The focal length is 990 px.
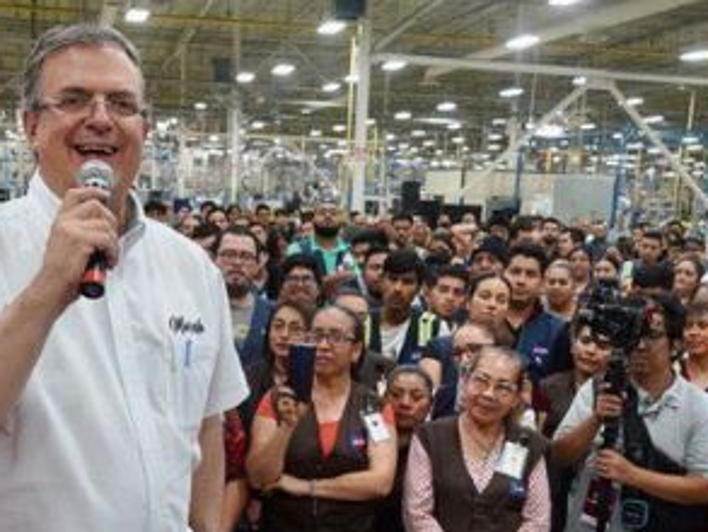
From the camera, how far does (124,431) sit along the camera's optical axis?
1457mm

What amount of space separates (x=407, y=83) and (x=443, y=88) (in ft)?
3.44

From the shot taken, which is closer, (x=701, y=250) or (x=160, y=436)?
(x=160, y=436)

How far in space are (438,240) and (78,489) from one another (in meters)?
7.84

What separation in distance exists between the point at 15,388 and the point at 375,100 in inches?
998

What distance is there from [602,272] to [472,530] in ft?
14.2

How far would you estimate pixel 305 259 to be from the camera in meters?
5.29

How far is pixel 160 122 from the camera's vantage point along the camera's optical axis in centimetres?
3056

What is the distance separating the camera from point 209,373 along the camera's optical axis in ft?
5.51

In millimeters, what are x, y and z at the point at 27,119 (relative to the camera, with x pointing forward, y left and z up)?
(1558, 516, 222)

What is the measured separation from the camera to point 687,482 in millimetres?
3095

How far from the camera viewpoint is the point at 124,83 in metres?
1.52

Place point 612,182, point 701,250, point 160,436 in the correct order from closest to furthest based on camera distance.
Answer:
1. point 160,436
2. point 701,250
3. point 612,182

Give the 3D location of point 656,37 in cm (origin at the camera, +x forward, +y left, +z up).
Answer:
(2129, -595, 441)

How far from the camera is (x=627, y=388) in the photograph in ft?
10.6

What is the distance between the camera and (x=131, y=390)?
4.88 feet

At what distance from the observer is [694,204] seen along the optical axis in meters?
23.1

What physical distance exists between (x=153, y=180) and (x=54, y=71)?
25896 mm

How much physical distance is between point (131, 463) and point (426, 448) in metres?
1.78

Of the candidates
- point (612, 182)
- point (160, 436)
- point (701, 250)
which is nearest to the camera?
point (160, 436)

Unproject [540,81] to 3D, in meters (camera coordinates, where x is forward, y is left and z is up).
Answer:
(23.98, -4.16, 4.07)
